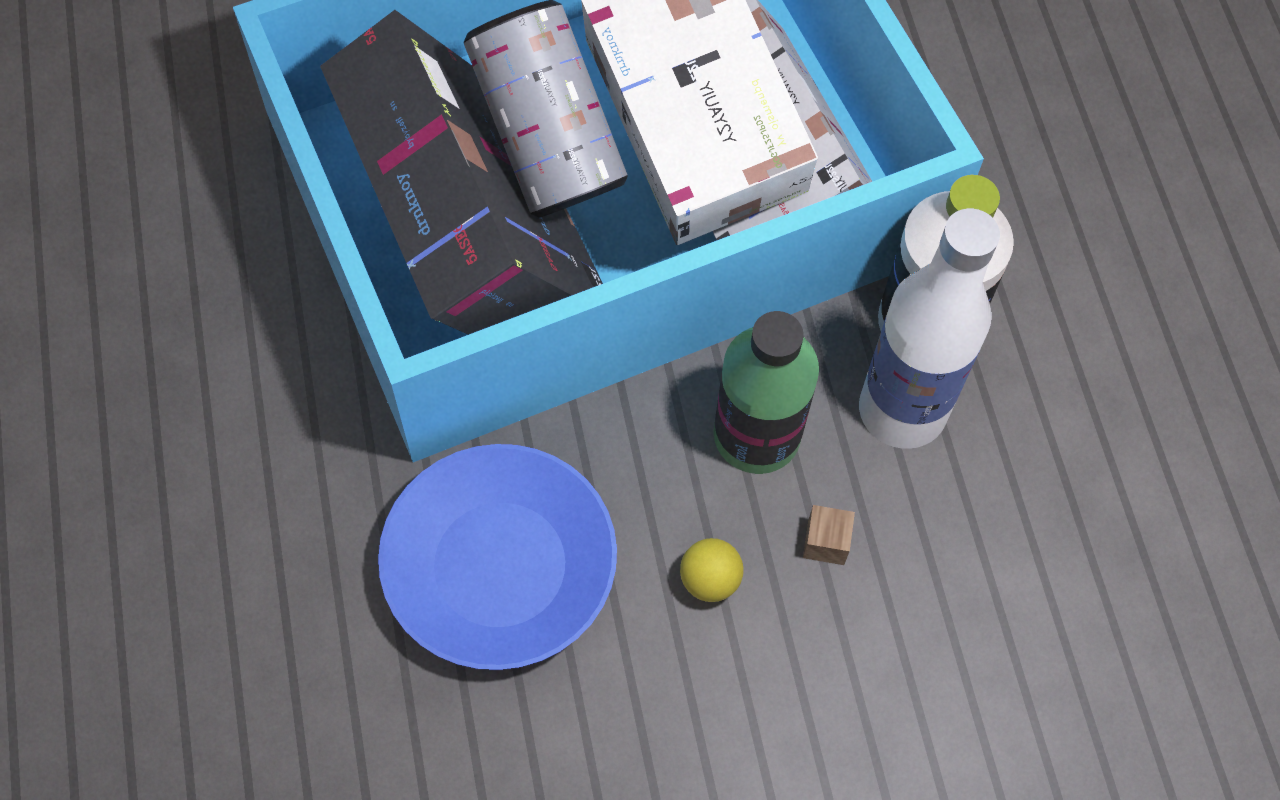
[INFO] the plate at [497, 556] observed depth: 1.061 m
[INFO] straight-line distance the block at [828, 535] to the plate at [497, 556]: 0.211 m
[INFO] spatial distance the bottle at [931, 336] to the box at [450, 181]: 0.302 m
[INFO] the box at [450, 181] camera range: 1.003 m
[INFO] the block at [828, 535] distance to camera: 1.047 m
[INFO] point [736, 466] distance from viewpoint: 1.092 m
